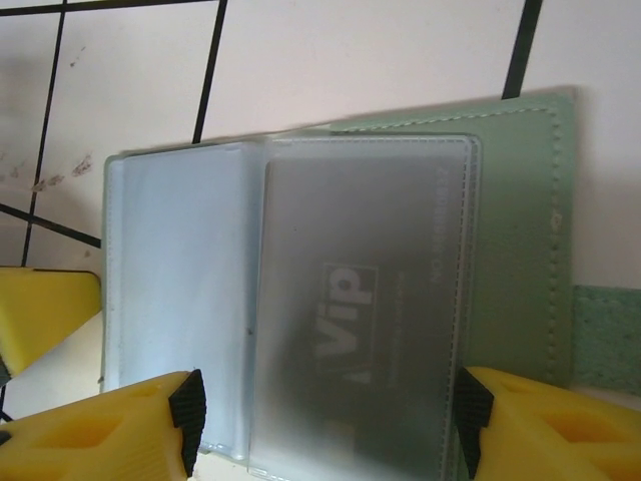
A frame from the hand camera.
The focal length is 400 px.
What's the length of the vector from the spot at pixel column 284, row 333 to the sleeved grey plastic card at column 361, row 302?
1.0 inches.
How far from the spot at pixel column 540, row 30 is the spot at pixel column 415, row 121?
1.3 inches.
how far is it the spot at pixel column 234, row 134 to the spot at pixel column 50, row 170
4.3 inches.
